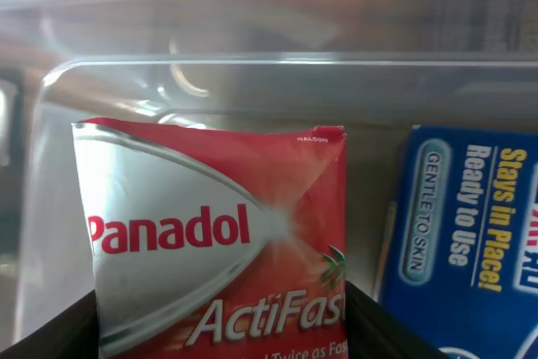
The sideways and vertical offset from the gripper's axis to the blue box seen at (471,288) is 74 millimetres right and 0 millimetres up.
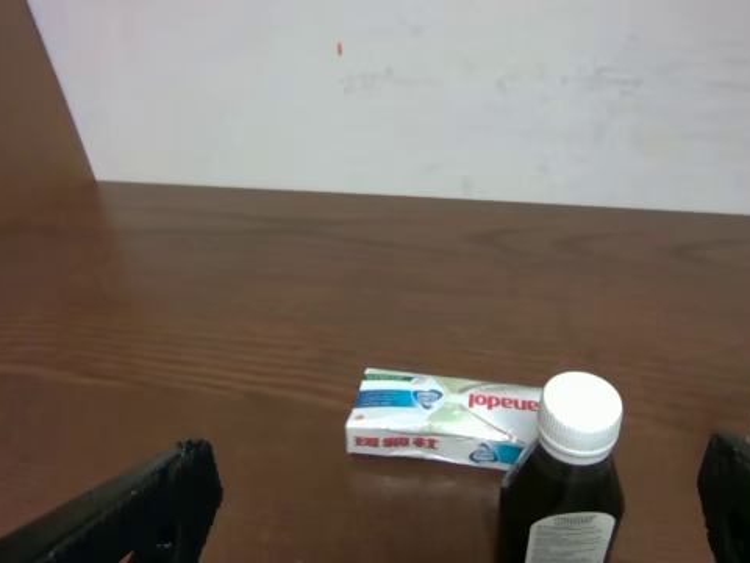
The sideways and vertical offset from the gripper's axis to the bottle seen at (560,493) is 43 millimetres right and 84 millimetres down.
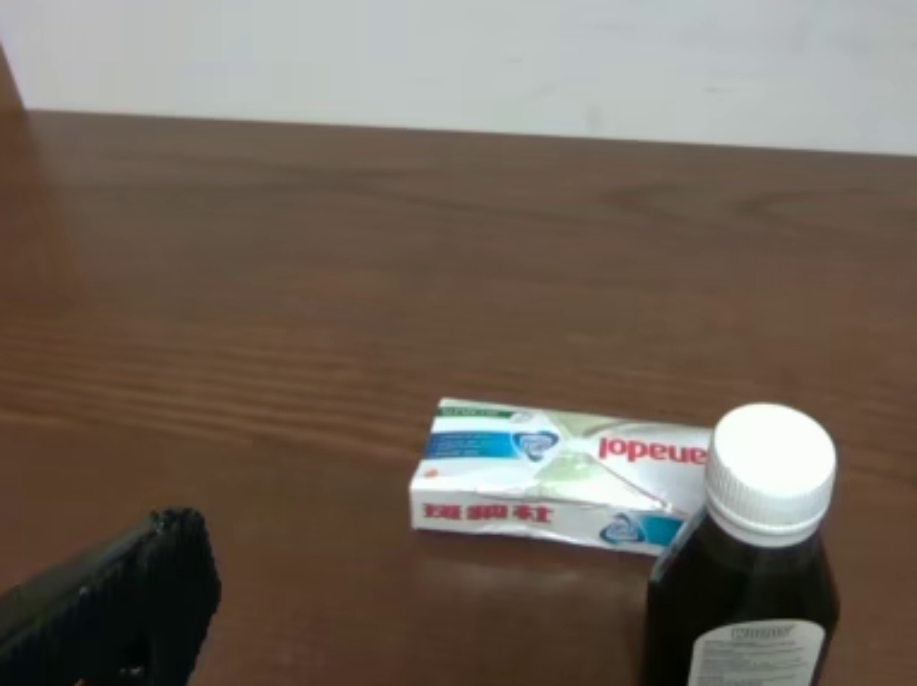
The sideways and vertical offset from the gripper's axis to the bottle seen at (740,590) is 43 millimetres right and 84 millimetres down.
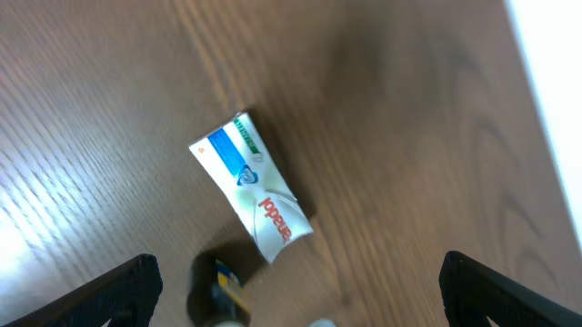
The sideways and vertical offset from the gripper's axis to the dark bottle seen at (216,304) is 50 millimetres left and 98 millimetres down.
